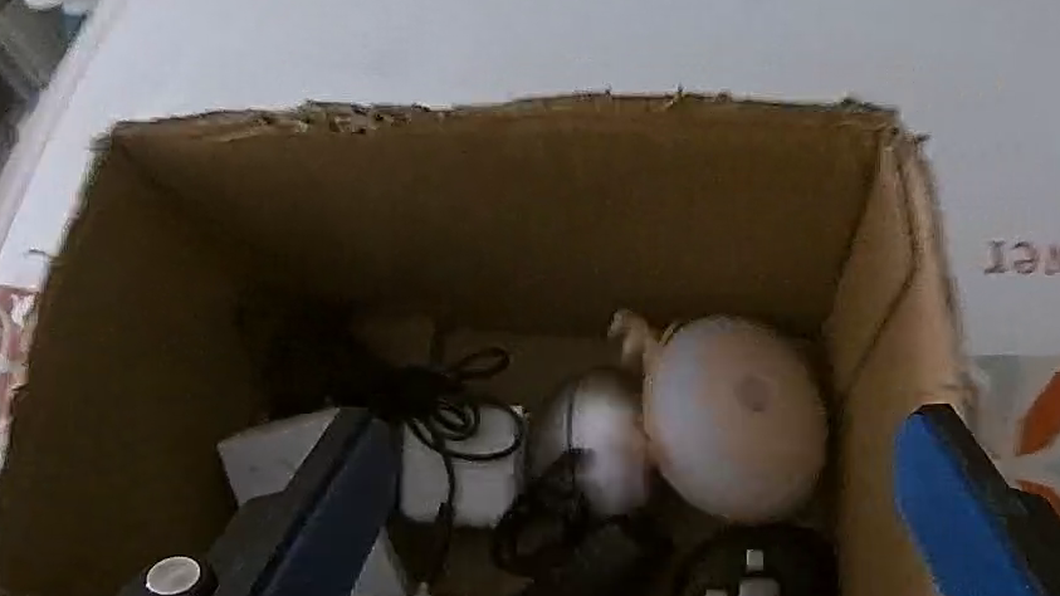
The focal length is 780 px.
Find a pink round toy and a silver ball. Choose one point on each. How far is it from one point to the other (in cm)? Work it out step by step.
Pink round toy: at (732, 418), depth: about 24.2 cm
Silver ball: at (596, 436), depth: about 25.8 cm
Offset in the image plane: about 4.6 cm
Depth offset = 25.8 - 24.2 = 1.6 cm
Total distance = sqrt(offset in the image plane^2 + depth offset^2) = sqrt(4.6^2 + 1.6^2) = 4.9 cm
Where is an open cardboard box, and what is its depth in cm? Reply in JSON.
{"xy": [483, 204], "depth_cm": 22.5}
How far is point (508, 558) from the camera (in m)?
0.256
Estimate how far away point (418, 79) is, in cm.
40.5
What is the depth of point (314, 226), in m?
0.241
